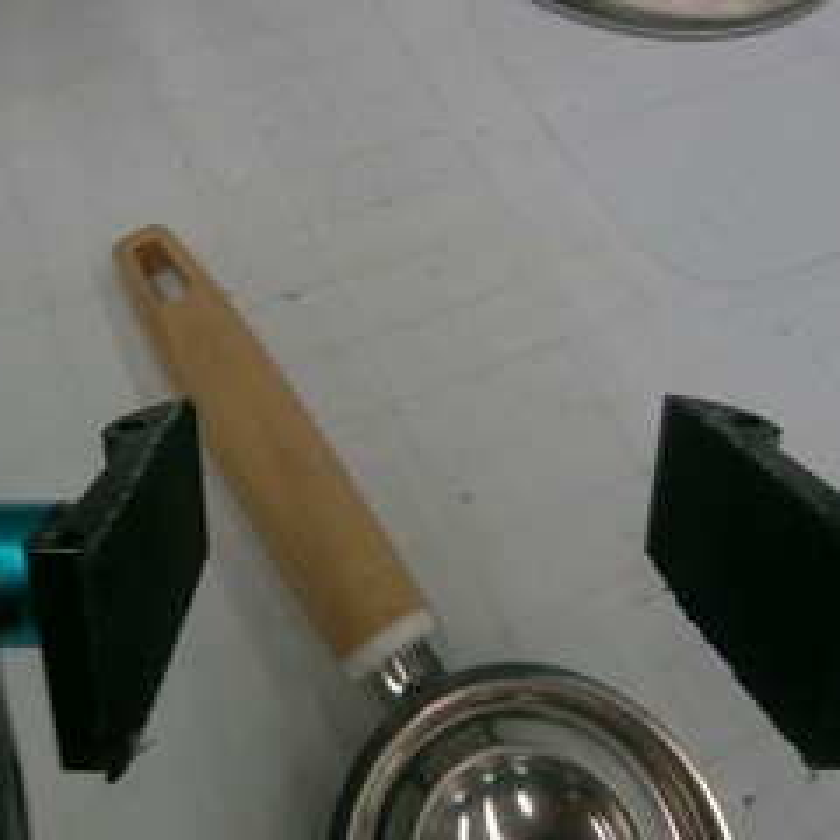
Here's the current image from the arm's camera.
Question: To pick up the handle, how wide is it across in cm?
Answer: 2.1

